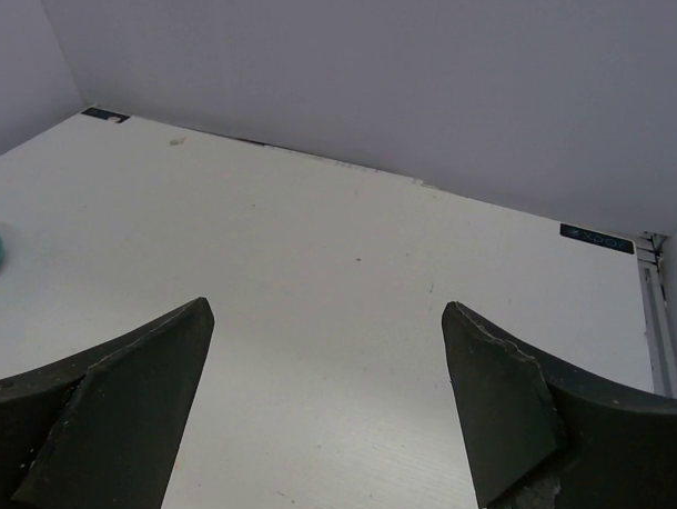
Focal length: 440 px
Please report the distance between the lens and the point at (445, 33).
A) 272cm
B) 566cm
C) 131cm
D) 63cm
D
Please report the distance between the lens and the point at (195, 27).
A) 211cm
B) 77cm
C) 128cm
B
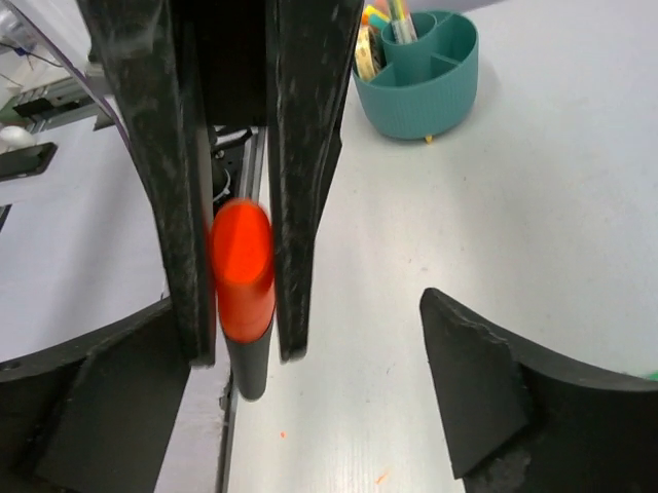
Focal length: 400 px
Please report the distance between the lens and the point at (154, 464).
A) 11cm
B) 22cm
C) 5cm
A
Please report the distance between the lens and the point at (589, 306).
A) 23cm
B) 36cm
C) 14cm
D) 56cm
B
